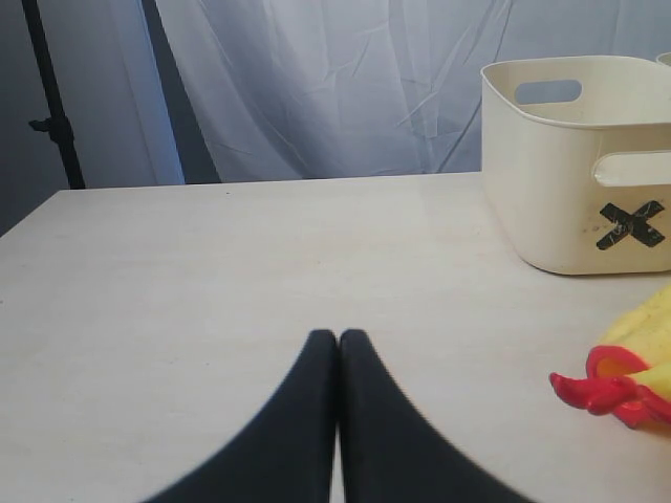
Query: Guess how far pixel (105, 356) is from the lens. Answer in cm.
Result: About 41.4 cm.
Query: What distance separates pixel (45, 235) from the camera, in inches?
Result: About 23.7 in.
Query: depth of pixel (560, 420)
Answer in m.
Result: About 0.333 m.
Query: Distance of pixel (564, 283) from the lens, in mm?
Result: About 457 mm.
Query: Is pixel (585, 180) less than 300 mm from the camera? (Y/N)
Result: N.
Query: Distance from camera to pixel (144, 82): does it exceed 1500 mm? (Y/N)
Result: N.
